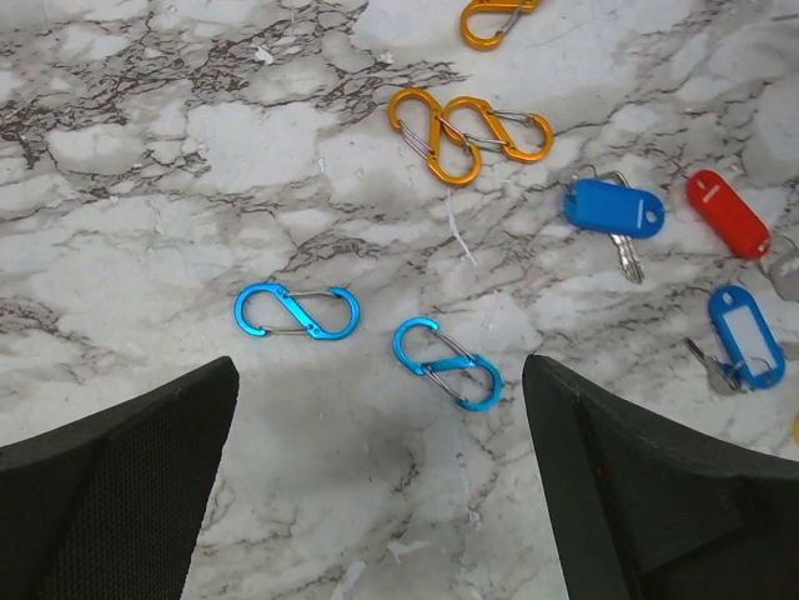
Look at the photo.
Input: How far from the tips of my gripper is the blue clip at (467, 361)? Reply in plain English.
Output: From the fingertips, the distance to the blue clip at (467, 361) comes to 0.068 m.
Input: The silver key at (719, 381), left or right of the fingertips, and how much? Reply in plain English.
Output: The lateral offset of the silver key at (719, 381) from the gripper fingertips is 0.150 m to the right.
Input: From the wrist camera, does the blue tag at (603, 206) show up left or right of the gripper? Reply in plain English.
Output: Relative to the gripper, the blue tag at (603, 206) is on the right.
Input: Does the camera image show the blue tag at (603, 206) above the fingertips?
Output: Yes.
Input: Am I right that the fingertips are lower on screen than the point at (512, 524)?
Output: No.
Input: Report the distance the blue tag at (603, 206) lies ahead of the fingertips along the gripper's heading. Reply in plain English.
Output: The along-axis distance from the fingertips to the blue tag at (603, 206) works out to 0.091 m.
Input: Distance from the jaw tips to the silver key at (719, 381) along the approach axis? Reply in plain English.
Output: Depth-wise, along the approach, the silver key at (719, 381) lies in front of the fingers by 0.032 m.
